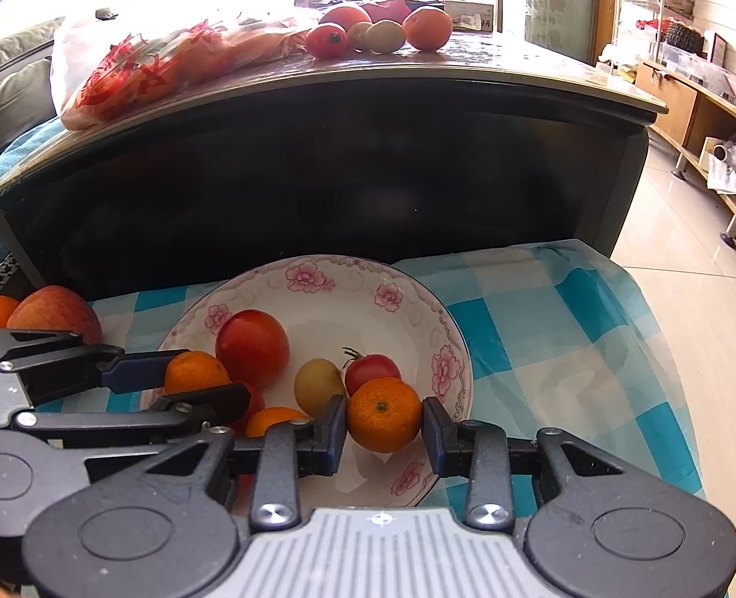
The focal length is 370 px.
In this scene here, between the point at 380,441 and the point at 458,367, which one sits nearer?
the point at 380,441

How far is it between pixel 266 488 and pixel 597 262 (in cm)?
25.0

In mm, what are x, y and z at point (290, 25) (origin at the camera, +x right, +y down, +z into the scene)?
(-66, -225, 236)

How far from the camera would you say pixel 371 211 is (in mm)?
242

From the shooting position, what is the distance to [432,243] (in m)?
0.260

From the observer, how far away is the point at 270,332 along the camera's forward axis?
0.614ft

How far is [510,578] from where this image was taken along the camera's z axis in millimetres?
38

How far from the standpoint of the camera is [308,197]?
234 mm

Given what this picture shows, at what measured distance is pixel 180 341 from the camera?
203 mm

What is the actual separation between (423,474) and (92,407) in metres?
0.234

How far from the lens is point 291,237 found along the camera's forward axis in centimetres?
25.5

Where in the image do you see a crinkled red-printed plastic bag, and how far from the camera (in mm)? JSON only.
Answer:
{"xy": [146, 66], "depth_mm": 186}

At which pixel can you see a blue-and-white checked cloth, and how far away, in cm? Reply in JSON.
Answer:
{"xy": [549, 333], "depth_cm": 20.6}

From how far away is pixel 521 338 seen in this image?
207 millimetres

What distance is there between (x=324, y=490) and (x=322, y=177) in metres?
0.179

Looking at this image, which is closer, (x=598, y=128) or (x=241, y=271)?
(x=598, y=128)

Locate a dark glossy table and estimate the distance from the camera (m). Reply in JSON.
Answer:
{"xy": [377, 174], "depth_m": 0.222}

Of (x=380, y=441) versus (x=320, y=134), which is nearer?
(x=380, y=441)

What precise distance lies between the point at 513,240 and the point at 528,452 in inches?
8.03

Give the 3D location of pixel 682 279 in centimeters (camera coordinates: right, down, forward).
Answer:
(68.4, -5.5, 58.6)
